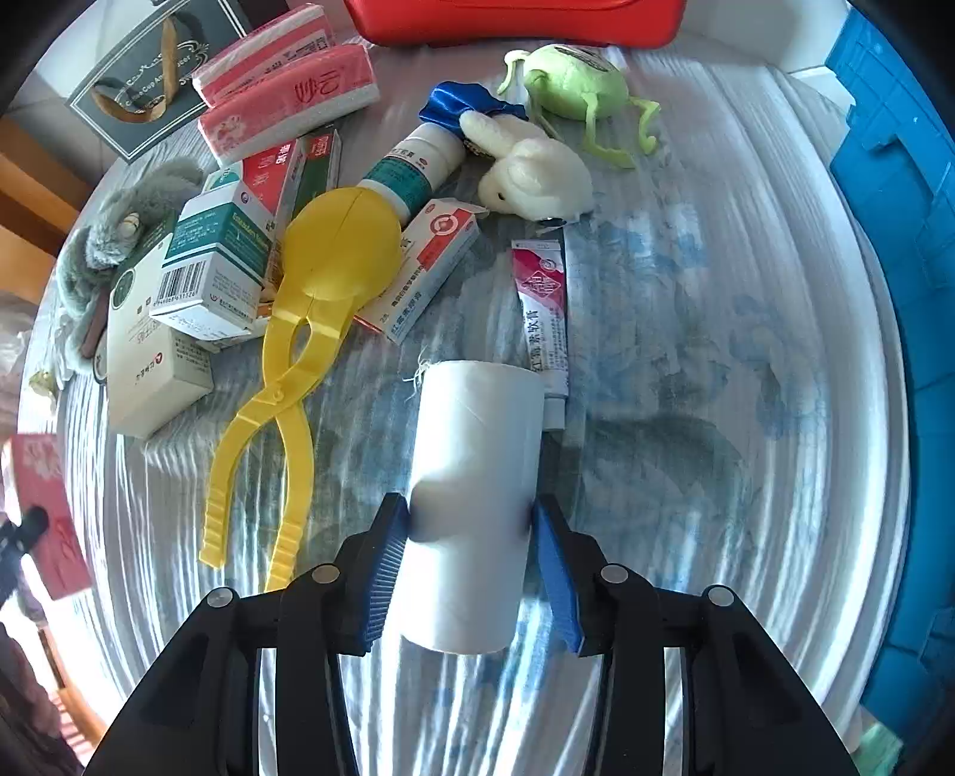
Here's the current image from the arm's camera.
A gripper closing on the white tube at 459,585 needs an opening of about 3.8 cm.
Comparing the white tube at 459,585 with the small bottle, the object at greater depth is the small bottle.
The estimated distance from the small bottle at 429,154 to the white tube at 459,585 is 18.0 cm.
